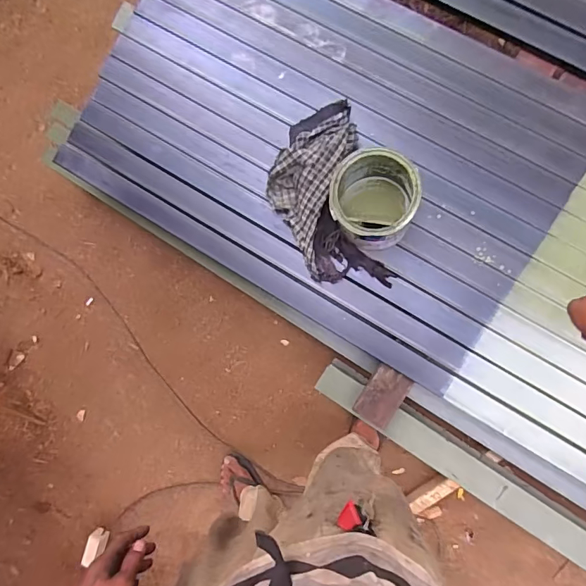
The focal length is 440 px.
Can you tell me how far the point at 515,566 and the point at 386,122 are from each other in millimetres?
1244

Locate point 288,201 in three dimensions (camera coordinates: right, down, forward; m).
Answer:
(-0.010, -0.211, 1.024)

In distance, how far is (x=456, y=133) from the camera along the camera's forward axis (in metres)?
1.048

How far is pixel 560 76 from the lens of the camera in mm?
989

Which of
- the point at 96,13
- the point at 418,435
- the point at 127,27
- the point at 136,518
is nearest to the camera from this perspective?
the point at 418,435

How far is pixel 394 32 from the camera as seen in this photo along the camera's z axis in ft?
3.348

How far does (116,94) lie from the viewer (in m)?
1.152

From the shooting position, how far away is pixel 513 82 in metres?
1.017

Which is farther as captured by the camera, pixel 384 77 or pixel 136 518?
pixel 136 518

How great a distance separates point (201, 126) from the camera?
1.106m

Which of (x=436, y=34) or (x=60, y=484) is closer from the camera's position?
(x=436, y=34)

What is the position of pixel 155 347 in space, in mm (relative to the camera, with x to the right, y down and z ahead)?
(-430, 172, 1381)

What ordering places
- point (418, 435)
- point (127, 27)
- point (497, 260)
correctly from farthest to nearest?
point (127, 27) > point (418, 435) > point (497, 260)

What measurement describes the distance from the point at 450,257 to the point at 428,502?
0.689m

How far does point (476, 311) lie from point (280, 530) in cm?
64.3

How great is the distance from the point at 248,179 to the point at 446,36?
0.557 meters

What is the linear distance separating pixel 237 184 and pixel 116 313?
0.626 m

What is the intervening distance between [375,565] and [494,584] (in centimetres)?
103.1

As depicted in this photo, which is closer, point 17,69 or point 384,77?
point 384,77

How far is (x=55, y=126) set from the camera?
4.365 ft

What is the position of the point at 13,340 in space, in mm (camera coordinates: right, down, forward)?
(-931, 160, 1482)

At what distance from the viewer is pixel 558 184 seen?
0.952 m

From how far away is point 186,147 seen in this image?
3.698 feet
